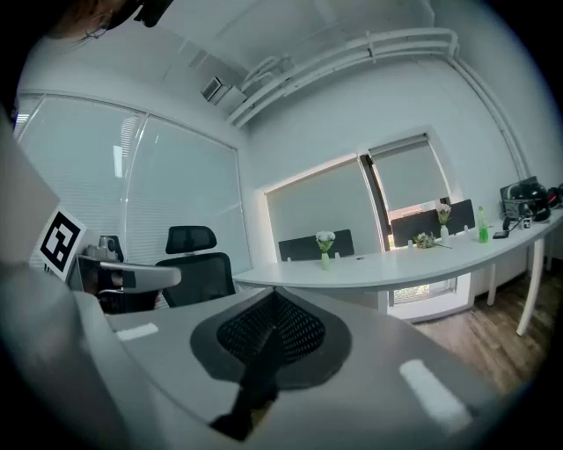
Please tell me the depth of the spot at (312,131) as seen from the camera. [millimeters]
Maybe 1333 mm.
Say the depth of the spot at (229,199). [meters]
About 1.427 m from the camera.
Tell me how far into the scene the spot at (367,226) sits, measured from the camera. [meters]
It's roughly 1.144 m from the lens.
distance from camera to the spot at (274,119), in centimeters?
Somewhere near 164.9 cm.
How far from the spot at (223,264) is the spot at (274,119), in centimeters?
~198.7 cm
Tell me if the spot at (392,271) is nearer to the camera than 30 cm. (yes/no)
No.
